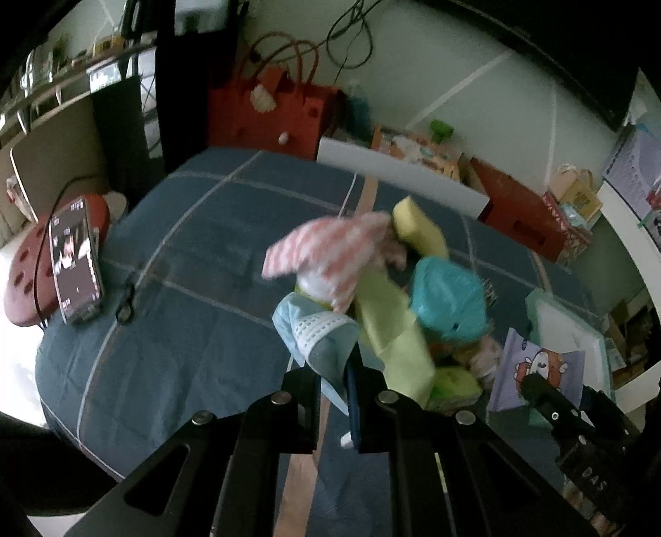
Input: Is a yellow sponge visible? Return a boolean.
Output: true
Input: Tell me the distance from the viewpoint to the green cloth seen at <393, 326>. I need it in mm. Roughly is fine.
Output: 208 mm
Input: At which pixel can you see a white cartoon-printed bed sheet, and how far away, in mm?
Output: no white cartoon-printed bed sheet in view
Input: What's the length of the vector from pixel <531, 238> to pixel <216, 225> (mm)? Roughly is fine.
Output: 761 mm
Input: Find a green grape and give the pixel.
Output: green grape not visible
Input: At which pixel can you see a teal box, and how far away, in mm?
Output: <448, 298>, 206 mm
